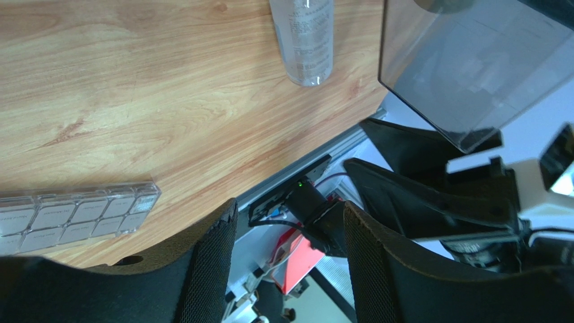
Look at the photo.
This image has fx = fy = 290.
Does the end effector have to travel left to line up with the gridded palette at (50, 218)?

Yes

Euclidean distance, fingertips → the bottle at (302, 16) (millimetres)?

114 millimetres

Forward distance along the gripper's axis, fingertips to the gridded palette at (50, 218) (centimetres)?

0.5 centimetres

